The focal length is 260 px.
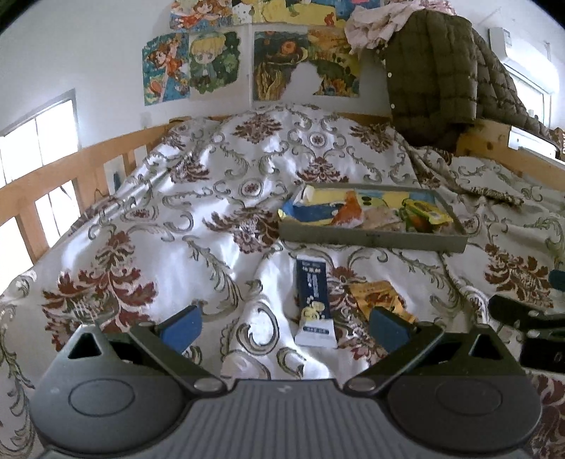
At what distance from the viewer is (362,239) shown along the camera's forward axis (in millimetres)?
439

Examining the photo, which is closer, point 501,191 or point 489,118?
point 501,191

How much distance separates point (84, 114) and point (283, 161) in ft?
4.14

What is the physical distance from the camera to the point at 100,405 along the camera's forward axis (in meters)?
0.04

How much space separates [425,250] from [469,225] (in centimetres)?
15.7

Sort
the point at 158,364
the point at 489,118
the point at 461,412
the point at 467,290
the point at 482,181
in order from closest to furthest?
1. the point at 461,412
2. the point at 158,364
3. the point at 467,290
4. the point at 482,181
5. the point at 489,118

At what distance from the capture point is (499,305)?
0.14m

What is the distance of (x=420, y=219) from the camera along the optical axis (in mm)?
461

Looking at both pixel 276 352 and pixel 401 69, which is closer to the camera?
pixel 276 352

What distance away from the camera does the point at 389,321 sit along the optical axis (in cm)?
11.1

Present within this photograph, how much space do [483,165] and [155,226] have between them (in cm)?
82.8

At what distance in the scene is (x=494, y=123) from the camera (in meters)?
0.58

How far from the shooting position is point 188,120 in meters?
0.97

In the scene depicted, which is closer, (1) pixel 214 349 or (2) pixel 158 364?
(2) pixel 158 364

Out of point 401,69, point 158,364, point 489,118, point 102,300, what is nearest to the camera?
point 158,364

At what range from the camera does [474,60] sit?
56.9 cm

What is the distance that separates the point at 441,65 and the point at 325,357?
1007 millimetres

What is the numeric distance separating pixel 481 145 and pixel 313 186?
1.946 feet

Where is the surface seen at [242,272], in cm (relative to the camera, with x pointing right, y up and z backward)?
(-6.0, -3.8, -35.4)

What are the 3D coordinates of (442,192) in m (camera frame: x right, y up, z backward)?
(0.411, 0.137, -0.589)

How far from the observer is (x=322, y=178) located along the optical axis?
2.321 ft

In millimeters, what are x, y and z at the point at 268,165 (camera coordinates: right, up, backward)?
(-48, 217, -691)

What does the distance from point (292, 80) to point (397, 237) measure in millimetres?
1037
